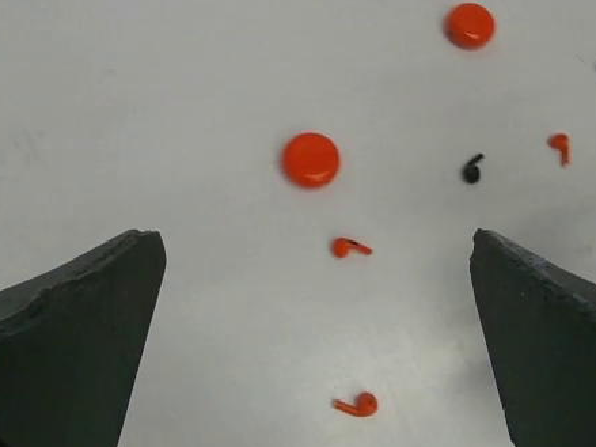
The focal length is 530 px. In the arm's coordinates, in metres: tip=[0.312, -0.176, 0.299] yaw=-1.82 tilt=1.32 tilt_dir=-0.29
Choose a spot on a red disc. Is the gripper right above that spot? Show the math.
Red disc: pixel (310, 156)
Where the gripper would land: (260, 357)
Gap right in the image: about 0.032 m
Gap up in the image: about 0.159 m
Image right, in the arm's axes = (cos(yaw), sin(yaw)) = (cos(-1.82), sin(-1.82)) = (-0.247, -0.969)
Image up, in the arm's axes = (-sin(yaw), cos(yaw)) = (0.969, -0.247)
Move = gap right * image right + gap up * image up = 0.032 * (-0.247, -0.969) + 0.159 * (0.969, -0.247) = (0.146, -0.070) m
Goal = tip + move = (0.312, -0.176) + (0.146, -0.070) = (0.458, -0.246) m
Length of the move = sqrt(0.146^2 + (-0.070)^2) = 0.162 m
Lined up (within 0.02 m)? 0.162 >= 0.02, so no
